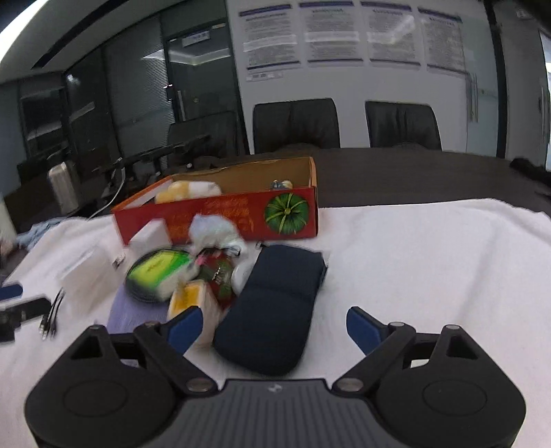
<question>Check whether the distance from the camera to the point at (407, 153) exceeds 10 inches. Write 1 for yes and 0 for no.</question>
<answer>1</answer>
<question>Would you say the point at (432, 74) lies more than 200 inches from where the camera is? Write 1 for yes and 0 for no.</question>
<answer>0</answer>
<question>Camera distance of the point at (79, 285) (inches)? Round it.</question>
<answer>10 inches</answer>
<question>please estimate depth for the point at (484, 150)
Measure in inches. Round it.</question>
<answer>86 inches</answer>
<question>From where the camera stands, is the point at (291, 241) or the point at (150, 357) closer?</question>
<answer>The point at (150, 357)</answer>
